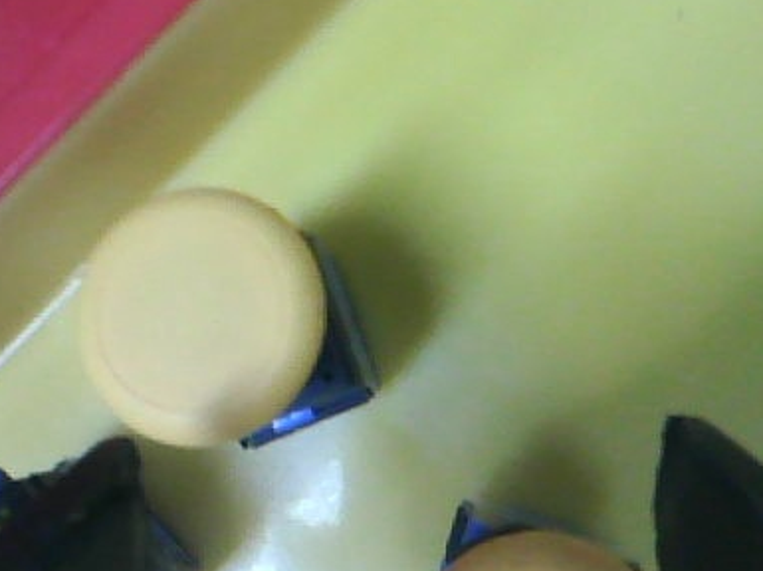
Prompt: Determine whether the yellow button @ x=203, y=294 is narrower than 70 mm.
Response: yes

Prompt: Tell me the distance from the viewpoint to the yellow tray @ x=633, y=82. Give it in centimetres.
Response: 21.9 cm

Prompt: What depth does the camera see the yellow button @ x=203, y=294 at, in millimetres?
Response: 146 mm

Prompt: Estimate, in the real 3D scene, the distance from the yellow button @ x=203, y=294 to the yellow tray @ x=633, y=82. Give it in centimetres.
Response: 11.8 cm

